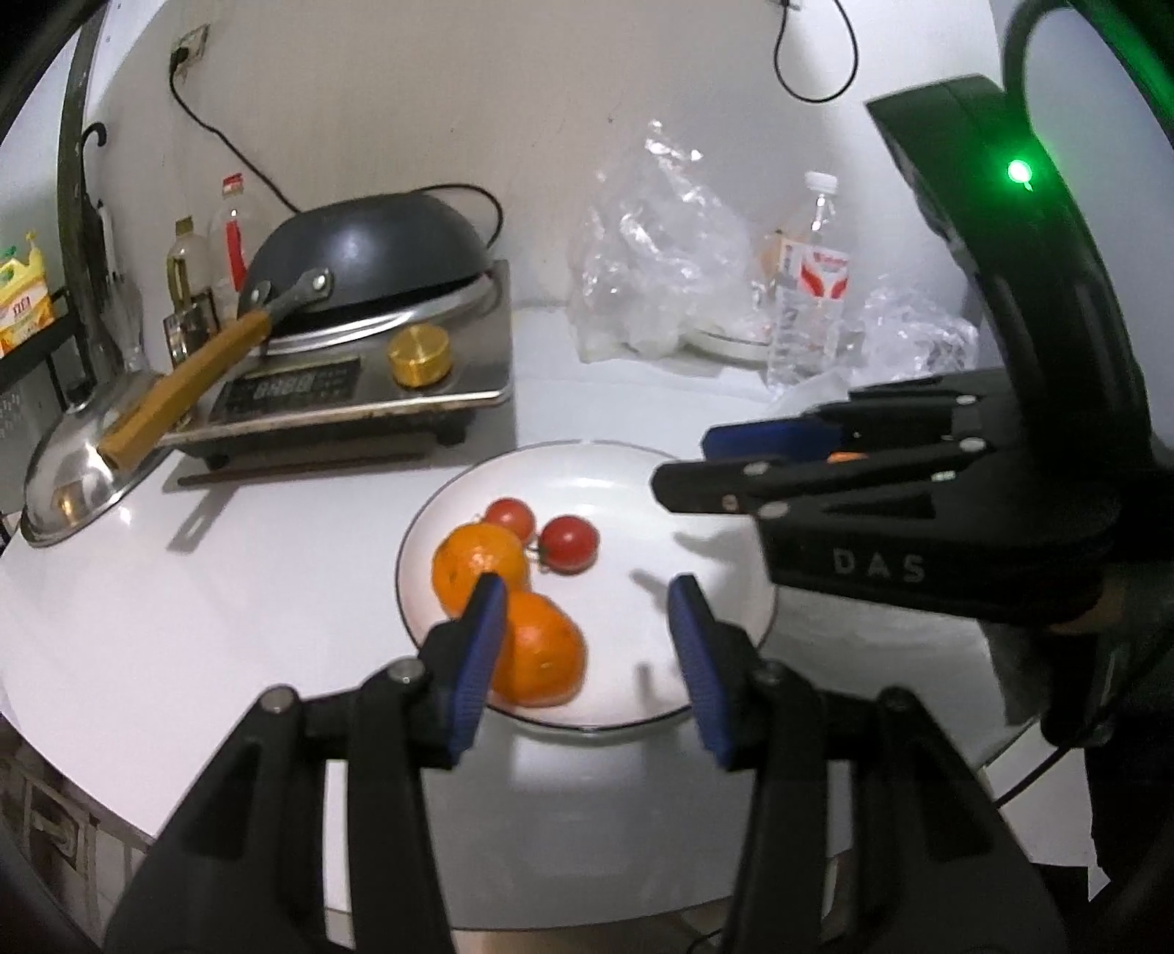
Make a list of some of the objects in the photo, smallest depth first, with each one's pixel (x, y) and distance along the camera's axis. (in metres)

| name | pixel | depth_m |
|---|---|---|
| orange fruit | [541, 663] | 0.143 |
| white plate | [633, 678] | 0.173 |
| orange fruit | [472, 550] | 0.179 |
| red cherry tomato | [569, 544] | 0.211 |
| red cherry tomato | [512, 514] | 0.224 |
| silver induction cooker | [331, 397] | 0.255 |
| clear plastic bottle | [811, 260] | 0.325 |
| clear plastic bag | [656, 255] | 0.370 |

